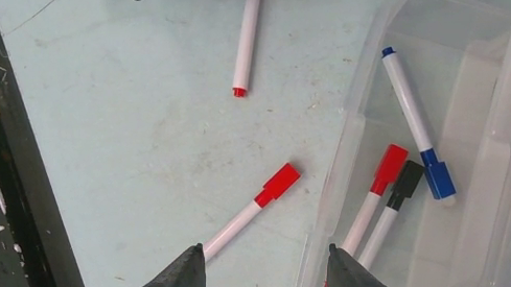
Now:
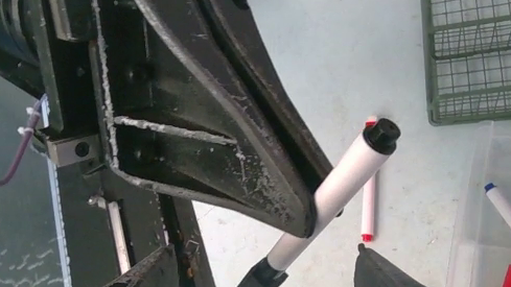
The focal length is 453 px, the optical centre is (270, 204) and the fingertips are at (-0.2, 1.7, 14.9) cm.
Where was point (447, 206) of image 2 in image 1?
[336, 65]
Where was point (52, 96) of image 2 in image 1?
out of view
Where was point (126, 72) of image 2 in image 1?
out of view
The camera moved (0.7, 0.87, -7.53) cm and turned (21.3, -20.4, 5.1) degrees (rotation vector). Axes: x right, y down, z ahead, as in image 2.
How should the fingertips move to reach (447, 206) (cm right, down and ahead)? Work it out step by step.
In image 1: (336, 65)
Lens distortion: small
Without the rotation = (336, 65) rotated by (-21.3, 20.4, -5.1) degrees = (505, 220)
Disparity in x = 505 − 447 = 58 px
Pixels from centre = 505 − 270 = 235 px
Depth = (focal length × move right − pixels from centre × move ahead) ÷ disparity = (453 × 0.7 − 235 × (-7.53)) ÷ 58 = (317.1 − (-1769.55)) ÷ 58 = 2086.65 ÷ 58 = 36.0 cm
Right of the camera = (x − centre x) × depth ÷ focal length = (447 − 270) × 36.0 ÷ 453 = 14.1 cm
Down from the camera = (y − centre y) × depth ÷ focal length = (206 − 204) × 36.0 ÷ 453 = 0.2 cm
Offset = (right, down, depth) − fingertips = (14.1, 0.2, 36.0) − (-0.2, 1.7, 14.9) = (14.3, -1.5, 21.1) cm
Between the fingers? no
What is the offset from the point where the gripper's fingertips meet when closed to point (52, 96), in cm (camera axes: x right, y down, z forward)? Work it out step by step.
In image 1: out of view, so can't triangulate
Depth by eye ≈ 16.1 cm
Right of the camera = (x − centre x) × depth ÷ focal length = (52 − 270) × 16.1 ÷ 453 = -7.7 cm
Down from the camera = (y − centre y) × depth ÷ focal length = (96 − 204) × 16.1 ÷ 453 = -3.8 cm
Offset = (right, down, depth) − fingertips = (-7.7, -3.8, 16.1) − (-0.2, 1.7, 14.9) = (-7.5, -5.5, 1.2) cm
Between the fingers? no
